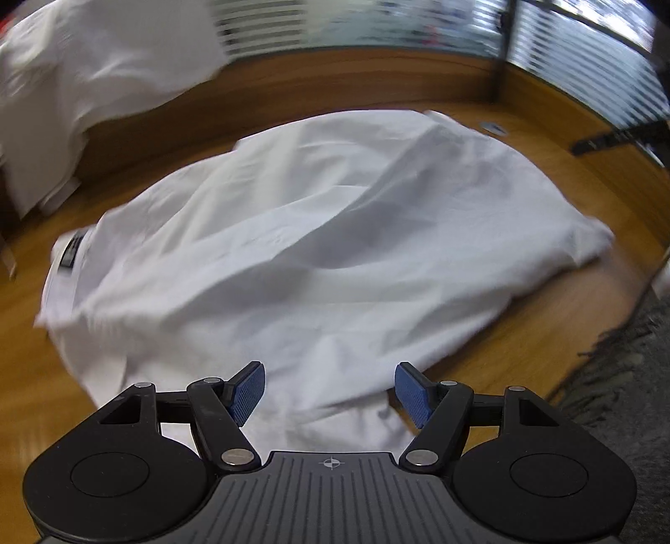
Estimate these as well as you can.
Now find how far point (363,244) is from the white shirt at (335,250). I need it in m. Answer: 0.027 m
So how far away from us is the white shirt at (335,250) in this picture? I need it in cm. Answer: 24.4 cm
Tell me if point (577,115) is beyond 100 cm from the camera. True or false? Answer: false
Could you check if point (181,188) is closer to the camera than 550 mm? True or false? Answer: true
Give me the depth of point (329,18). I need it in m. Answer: 0.392 m
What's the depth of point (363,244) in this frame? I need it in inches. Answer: 10.1 in
